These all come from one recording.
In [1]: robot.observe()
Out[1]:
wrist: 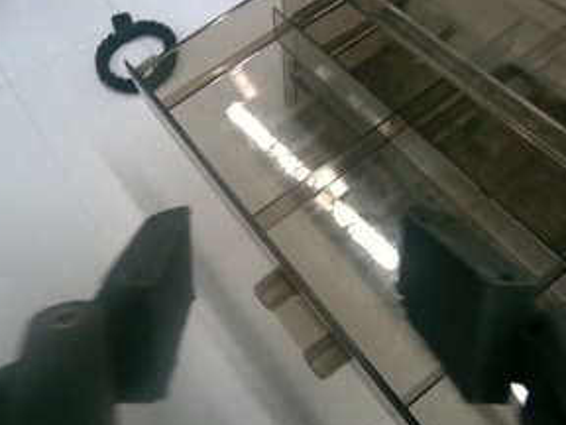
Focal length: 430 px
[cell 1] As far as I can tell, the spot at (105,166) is 25.2 cm from the camera.
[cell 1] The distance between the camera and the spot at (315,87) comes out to 21.8 cm.
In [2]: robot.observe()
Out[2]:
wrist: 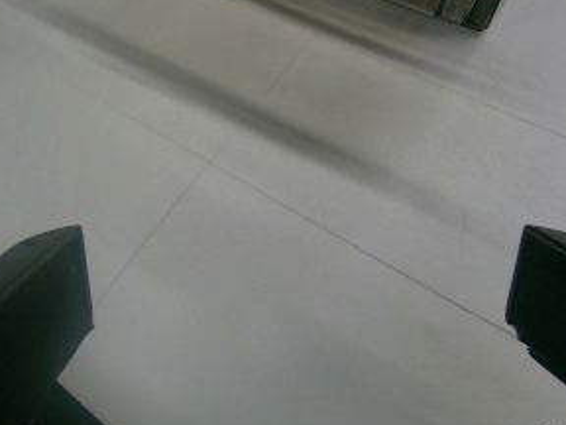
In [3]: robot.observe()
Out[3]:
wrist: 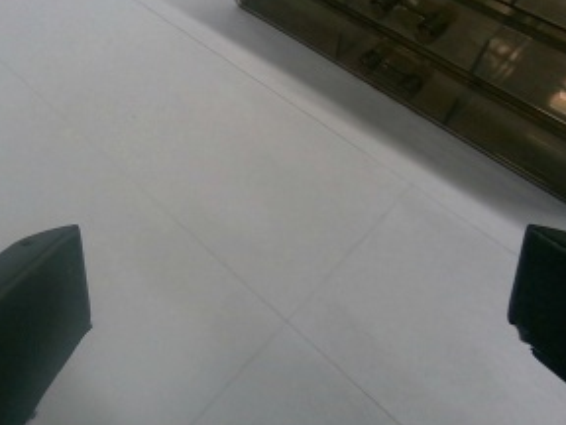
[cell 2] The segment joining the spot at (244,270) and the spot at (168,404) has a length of 5.8 cm.
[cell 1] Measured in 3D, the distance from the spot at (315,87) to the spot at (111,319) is 17.7 cm.
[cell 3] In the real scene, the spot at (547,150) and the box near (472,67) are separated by 5.1 cm, point to point.
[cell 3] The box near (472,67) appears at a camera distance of 19.7 cm.
